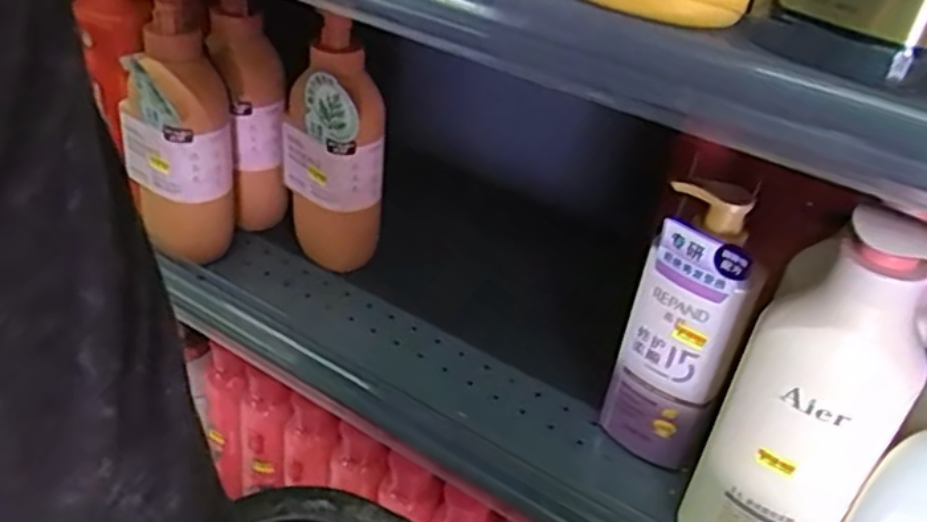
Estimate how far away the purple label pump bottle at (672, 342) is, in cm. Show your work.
Opposite edges: (732, 184), (643, 460)
Actual span ≈ 20.3 cm
Span in pixels = √((732 - 643)² + (460 - 184)²) = 290 px
Focal length ≈ 790 px
Distance = focal length × actual span / span in pixels = 790 × 20.3 / 290 = 55.3 cm
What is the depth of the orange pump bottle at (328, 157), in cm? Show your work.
Opposite edges: (340, 16), (326, 269)
Actual span ≈ 22.5 cm
Span in pixels = √((340 - 326)² + (269 - 16)²) = 253 px
Distance = focal length × actual span / span in pixels = 790 × 22.5 / 253 = 70.3 cm
